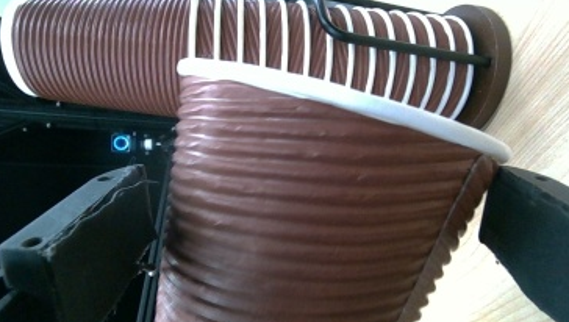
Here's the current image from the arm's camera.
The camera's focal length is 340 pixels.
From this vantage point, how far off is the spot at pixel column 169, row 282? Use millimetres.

80

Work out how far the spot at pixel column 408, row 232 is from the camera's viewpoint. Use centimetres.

7.6

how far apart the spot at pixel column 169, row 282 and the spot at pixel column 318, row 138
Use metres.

0.049

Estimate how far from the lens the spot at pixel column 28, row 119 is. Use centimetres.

130.8

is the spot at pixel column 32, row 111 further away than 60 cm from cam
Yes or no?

yes

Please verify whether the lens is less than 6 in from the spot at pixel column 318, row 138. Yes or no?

yes

